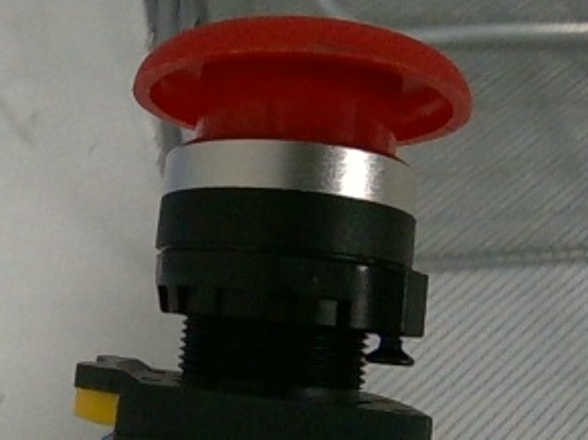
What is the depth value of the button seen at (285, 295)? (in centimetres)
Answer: 7.6 cm, roughly.
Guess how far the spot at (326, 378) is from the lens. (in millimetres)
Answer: Roughly 80 mm from the viewpoint.
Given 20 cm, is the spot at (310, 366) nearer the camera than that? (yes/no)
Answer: Yes
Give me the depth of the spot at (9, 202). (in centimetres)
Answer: Close to 35.8 cm.
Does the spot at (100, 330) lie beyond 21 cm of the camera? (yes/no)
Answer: Yes
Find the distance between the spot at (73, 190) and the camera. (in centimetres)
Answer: Its depth is about 36.9 cm.
